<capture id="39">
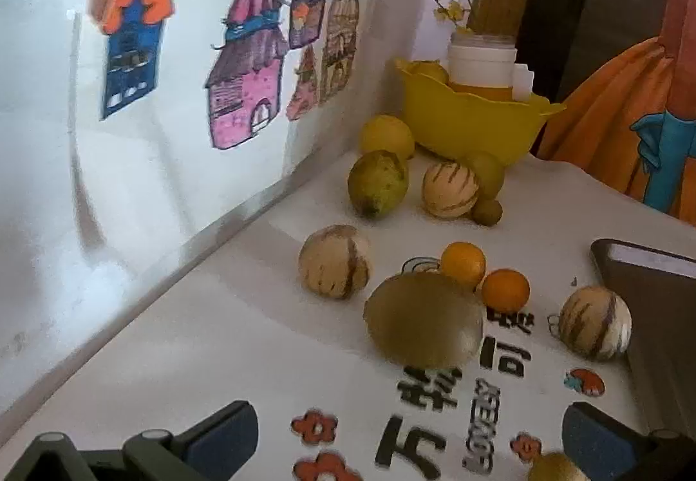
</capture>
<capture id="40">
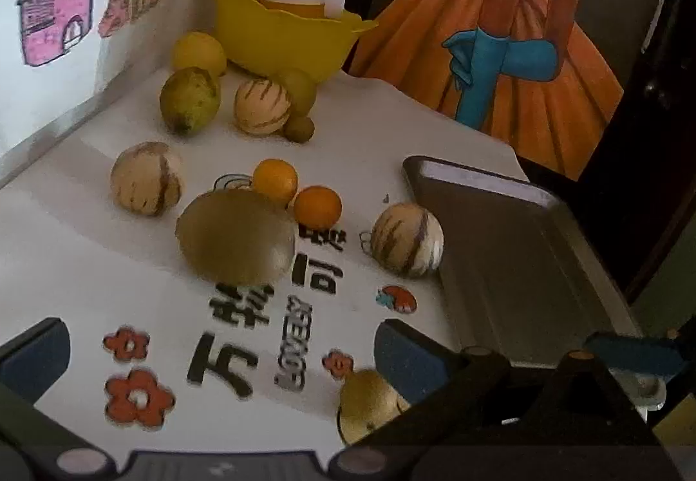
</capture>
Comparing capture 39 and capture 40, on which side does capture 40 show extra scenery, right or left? right
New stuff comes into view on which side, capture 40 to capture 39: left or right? left
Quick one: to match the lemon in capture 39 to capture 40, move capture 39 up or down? up
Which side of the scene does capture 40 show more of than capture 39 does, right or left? right
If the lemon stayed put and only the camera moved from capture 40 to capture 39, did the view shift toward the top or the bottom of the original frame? the top
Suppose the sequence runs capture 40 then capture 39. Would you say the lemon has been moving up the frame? no
